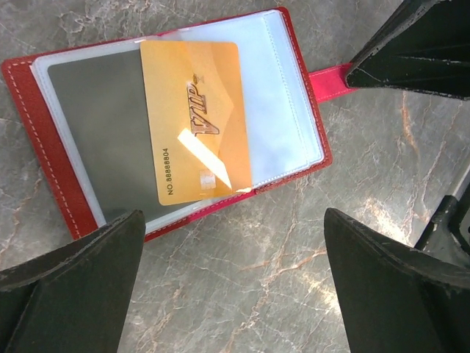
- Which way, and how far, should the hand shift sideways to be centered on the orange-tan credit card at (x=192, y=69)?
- Around 2.2 centimeters to the left.
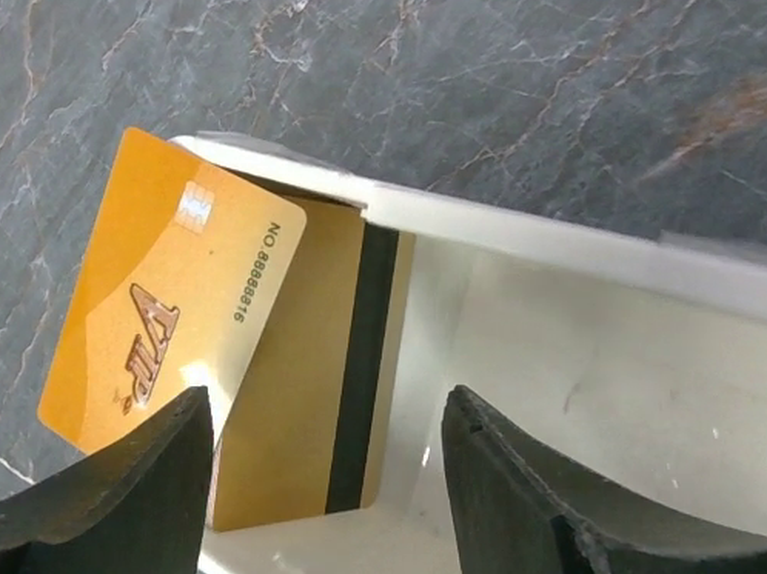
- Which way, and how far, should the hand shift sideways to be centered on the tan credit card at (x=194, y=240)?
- Around 3.1 centimeters to the left.
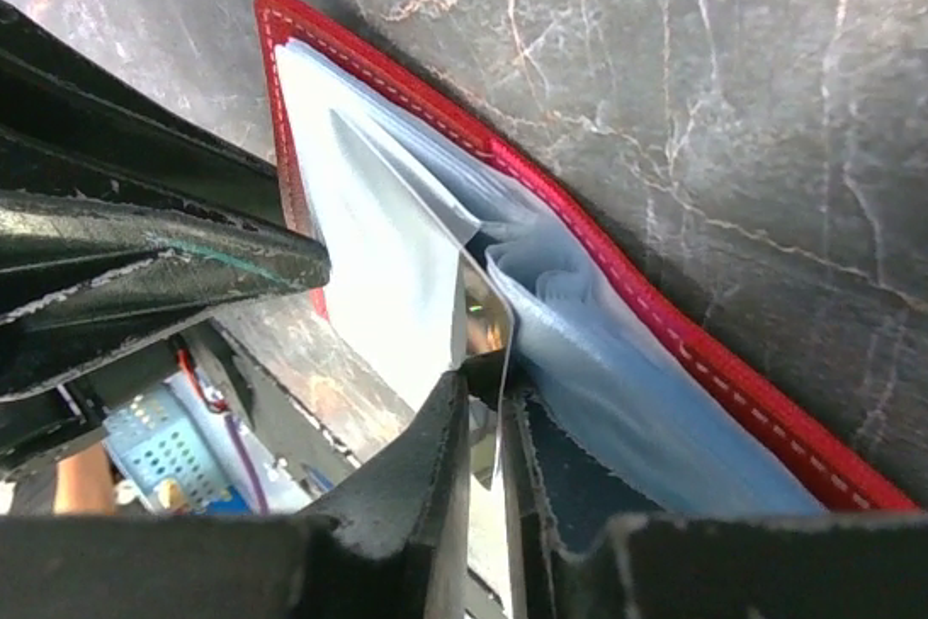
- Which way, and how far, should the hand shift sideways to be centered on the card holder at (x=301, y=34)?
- Around 3.5 centimeters to the left.
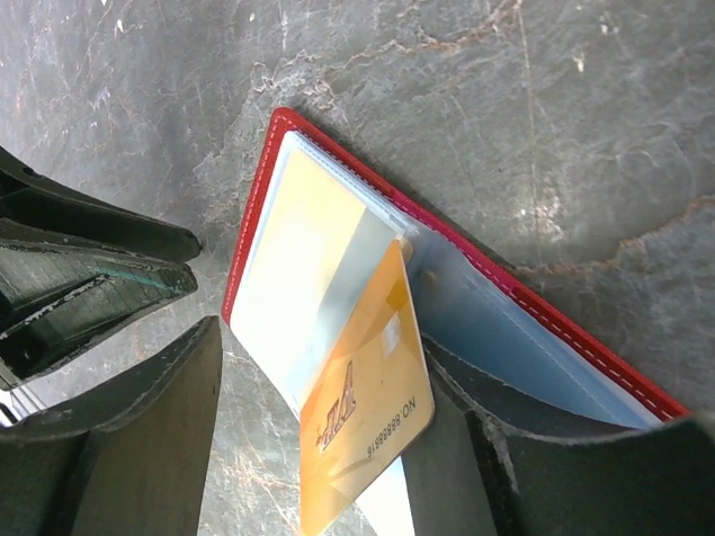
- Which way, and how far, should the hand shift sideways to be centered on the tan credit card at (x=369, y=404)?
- Around 1.6 centimeters to the right.
